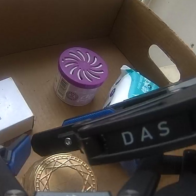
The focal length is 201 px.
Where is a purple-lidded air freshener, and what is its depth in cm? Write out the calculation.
Pixel: (82, 74)
Endpoints: (58, 72), (104, 82)
Size in pixels = sqrt((104 - 58)^2 + (82 - 72)^2) = 47 px
Real size: about 5.2 cm
Distance from the camera = focal length * real size / size in pixels = 201 * 5.2 / 47 = 22.2 cm
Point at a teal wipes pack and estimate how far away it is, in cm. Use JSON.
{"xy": [133, 86], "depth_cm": 22.7}
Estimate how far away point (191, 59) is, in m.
0.244
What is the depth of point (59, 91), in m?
0.243
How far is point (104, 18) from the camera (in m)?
0.334
